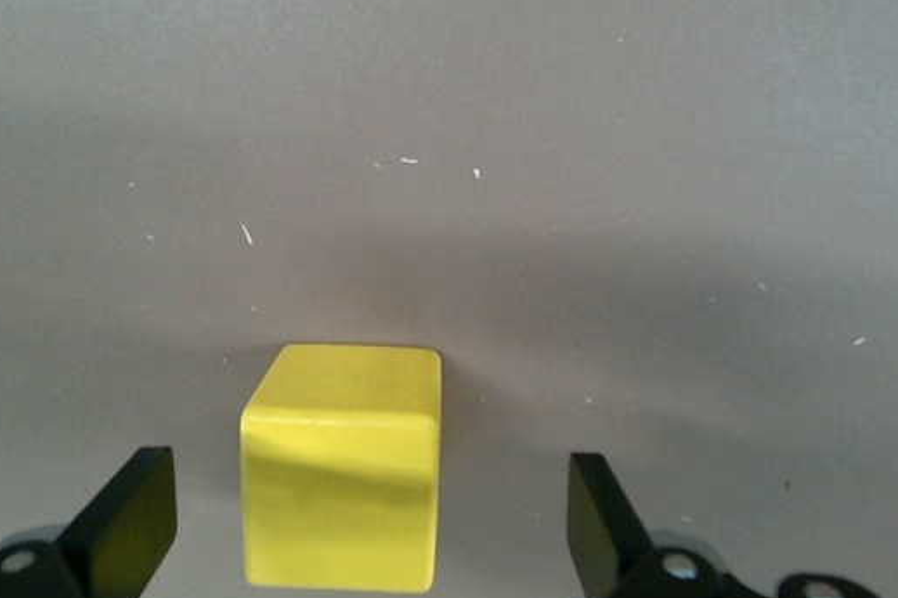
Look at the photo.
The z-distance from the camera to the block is 6.6 inches.
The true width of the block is 1.9 inches.
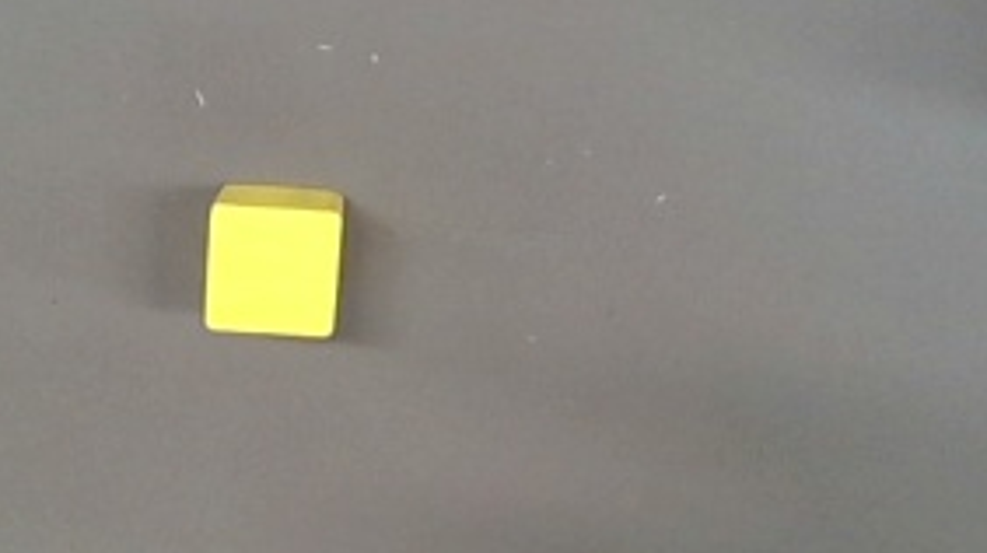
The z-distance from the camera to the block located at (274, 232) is 20.2 inches.
